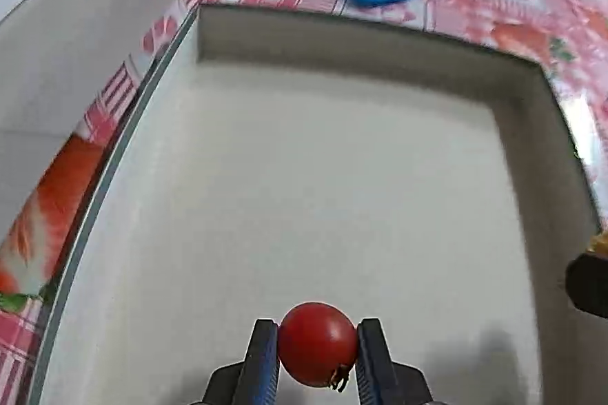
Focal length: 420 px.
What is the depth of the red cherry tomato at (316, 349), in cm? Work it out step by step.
Actual span ≈ 2.3 cm
Endpoints: (312, 386), (322, 303)
Span in pixels = sqrt((322 - 312)^2 + (386 - 303)^2) = 84 px
Distance = focal length * actual span / span in pixels = 420 * 2.3 / 84 = 11.5 cm
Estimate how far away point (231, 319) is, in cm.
15.7
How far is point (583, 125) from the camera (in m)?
0.244
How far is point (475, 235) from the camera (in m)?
0.187
